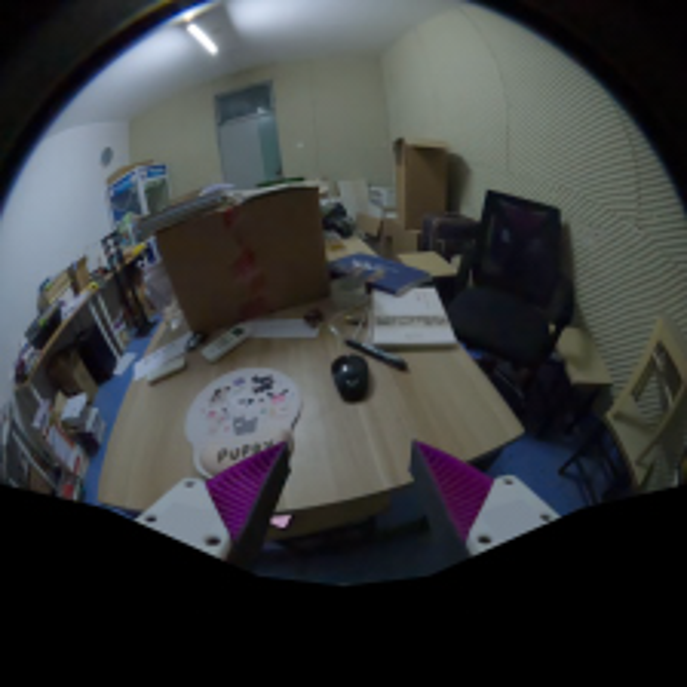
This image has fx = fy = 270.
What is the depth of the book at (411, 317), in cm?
63.5
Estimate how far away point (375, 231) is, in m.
2.865
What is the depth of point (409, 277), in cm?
76.2
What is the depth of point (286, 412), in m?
0.439
